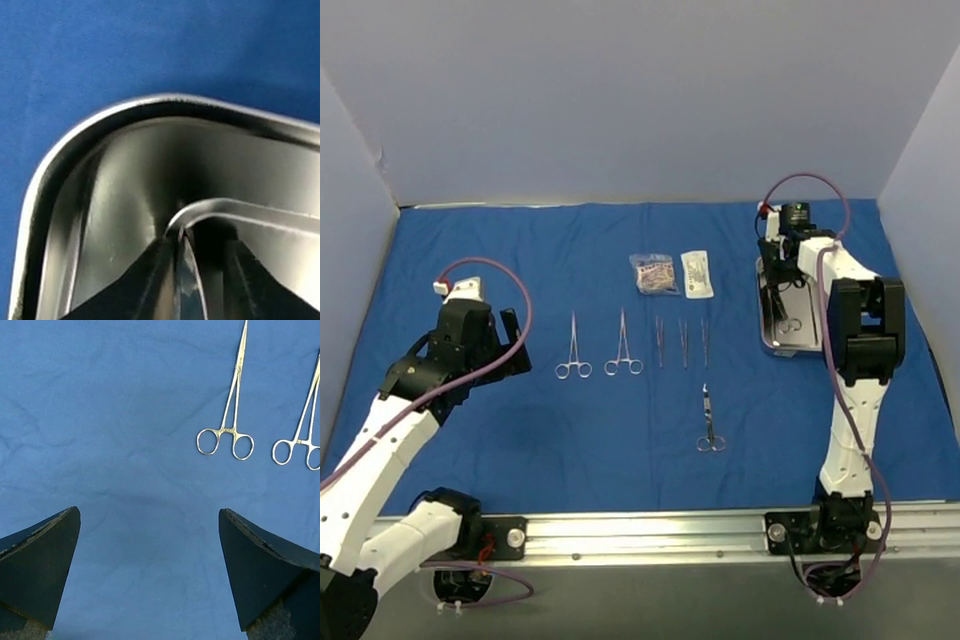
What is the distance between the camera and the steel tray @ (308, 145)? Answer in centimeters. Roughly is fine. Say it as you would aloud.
fourteen centimetres
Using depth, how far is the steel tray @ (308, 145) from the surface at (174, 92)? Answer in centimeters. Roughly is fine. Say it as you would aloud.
four centimetres
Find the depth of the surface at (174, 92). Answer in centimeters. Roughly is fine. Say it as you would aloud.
fourteen centimetres
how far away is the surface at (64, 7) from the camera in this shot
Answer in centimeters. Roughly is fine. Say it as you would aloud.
thirteen centimetres
